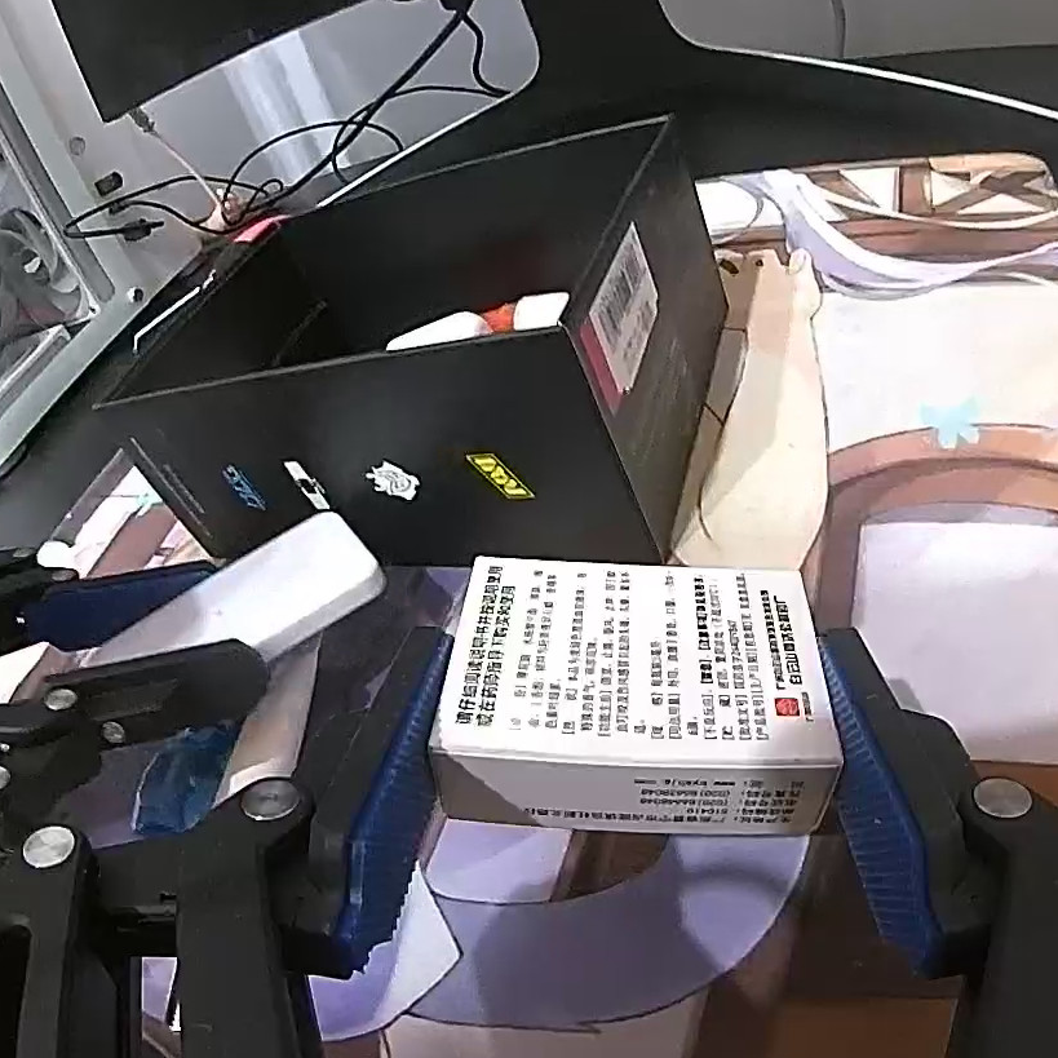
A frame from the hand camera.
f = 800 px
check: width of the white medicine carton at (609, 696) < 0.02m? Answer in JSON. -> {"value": false}
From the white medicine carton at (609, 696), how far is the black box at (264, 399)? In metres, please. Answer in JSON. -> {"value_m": 0.131}
